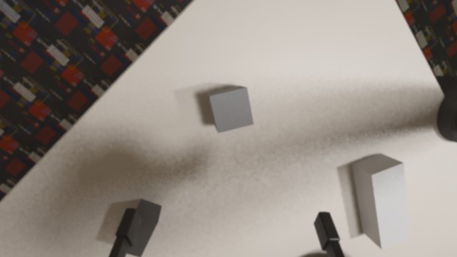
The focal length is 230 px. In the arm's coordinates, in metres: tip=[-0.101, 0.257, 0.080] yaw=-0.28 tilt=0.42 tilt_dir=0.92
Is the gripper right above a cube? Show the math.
Cube: at (230, 108)
Spot straight below the gripper: (208, 143)
Offset right in the image ≈ 0.020 m
Offset up in the image ≈ 0.046 m
Image right, in the arm's axes = (cos(yaw), sin(yaw)) = (cos(-0.28), sin(-0.28)) = (0.961, -0.276)
Image up, in the arm's axes = (-sin(yaw), cos(yaw)) = (0.276, 0.961)
Move = offset right × image right + offset up × image up = 0.020 × (0.961, -0.276) + 0.046 × (0.276, 0.961) = (0.032, 0.039) m
Goal = tip + move = (-0.101, 0.257) + (0.032, 0.039) = (-0.069, 0.296) m
Distance to move = √(0.032² + 0.039²) = 0.050 m
Lined up (within 0.02 m)? 0.050 ≥ 0.02, so no
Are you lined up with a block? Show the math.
Block: at (146, 226)
Spot straight below the gripper: (208, 143)
Offset right in the image ≈ -0.074 m
Offset up in the image ≈ -0.086 m
Image right, in the arm's axes = (cos(yaw), sin(yaw)) = (cos(-0.28), sin(-0.28)) = (0.961, -0.276)
Image up, in the arm's axes = (-sin(yaw), cos(yaw)) = (0.276, 0.961)
Move = offset right × image right + offset up × image up = -0.074 × (0.961, -0.276) + (-0.086) × (0.276, 0.961) = (-0.095, -0.062) m
Goal = tip + move = (-0.101, 0.257) + (-0.095, -0.062) = (-0.196, 0.195) m
Distance to move = √((-0.095)² + (-0.062)²) = 0.113 m
Lined up (within 0.02 m)? 0.113 ≥ 0.02, so no
